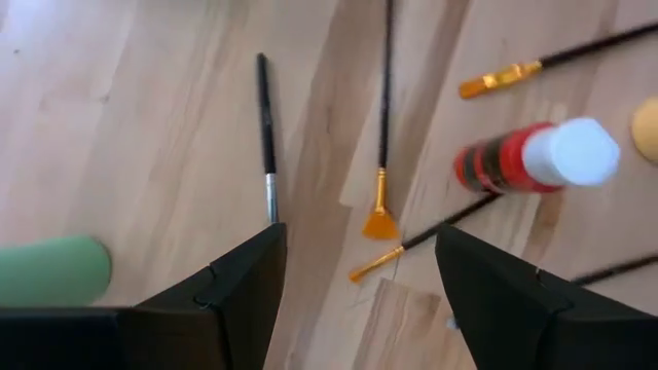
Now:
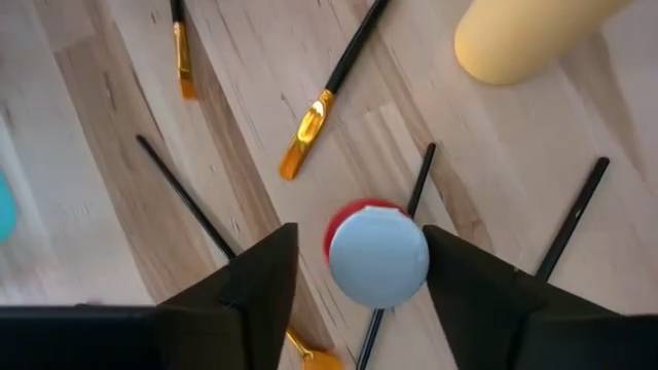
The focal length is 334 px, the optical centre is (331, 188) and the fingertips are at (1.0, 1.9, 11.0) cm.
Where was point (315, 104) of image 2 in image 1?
[522, 65]
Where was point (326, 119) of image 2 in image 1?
[514, 83]
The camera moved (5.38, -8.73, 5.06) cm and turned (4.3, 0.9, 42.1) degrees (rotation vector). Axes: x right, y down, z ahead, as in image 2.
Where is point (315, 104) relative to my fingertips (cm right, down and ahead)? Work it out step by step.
Match in image 1: (522, 65)
Lens distortion: small
With the camera's turn undone = (522, 65) rotated by (-4.3, -0.9, -42.1) degrees = (392, 2)
Parallax in y = 2 - 104 = -102 px
Pixels from centre = 2 - 188 = -186 px
Depth = (focal length * move down - pixels from centre * move ahead) / parallax = (334 * (-8.73) - (-186) * 5.06) / (-102) = (-2915.82 - (-941.16)) / (-102) = -1974.66 / (-102) = 19.4 cm
Right of the camera = (x - centre x) * depth / focal length = (315 - 331) * 19.4 / 334 = -0.9 cm
Down from the camera = (y - centre y) * depth / focal length = (104 - 188) * 19.4 / 334 = -4.9 cm
From the fingertips = (right, down, depth) - fingertips = (-0.9, -4.9, 19.4) - (1.0, 1.9, 11.0) = (-1.9, -6.8, 8.4) cm
Between the fingers? no
